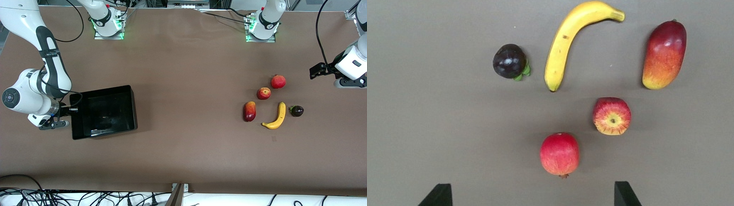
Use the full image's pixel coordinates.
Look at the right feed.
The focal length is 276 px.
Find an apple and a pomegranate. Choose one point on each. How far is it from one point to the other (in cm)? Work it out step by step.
Apple: pixel (612, 115), depth ≈ 46.9 cm
Pomegranate: pixel (559, 153), depth ≈ 49.5 cm
Difference across the image ≈ 11.4 cm
Depth difference = 49.5 − 46.9 = 2.6 cm
Distance = √(difference across the image² + depth difference²) = √(11.4² + 2.6²) = 11.7 cm
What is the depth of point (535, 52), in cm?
52.5
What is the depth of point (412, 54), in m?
0.546
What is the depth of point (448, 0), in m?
0.517
